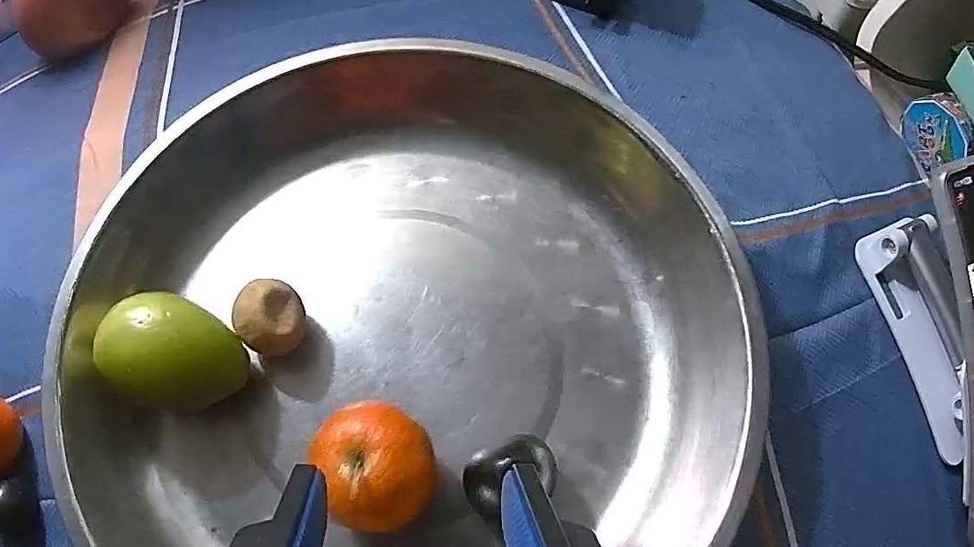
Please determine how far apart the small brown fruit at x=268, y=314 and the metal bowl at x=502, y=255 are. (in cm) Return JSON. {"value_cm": 8.4}
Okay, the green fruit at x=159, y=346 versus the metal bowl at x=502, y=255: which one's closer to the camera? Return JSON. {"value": "green fruit"}
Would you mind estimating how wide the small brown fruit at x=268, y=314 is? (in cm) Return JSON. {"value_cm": 2.4}
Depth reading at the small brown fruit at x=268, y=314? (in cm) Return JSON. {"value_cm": 16.7}
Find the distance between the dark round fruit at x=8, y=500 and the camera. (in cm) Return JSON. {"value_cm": 15.8}
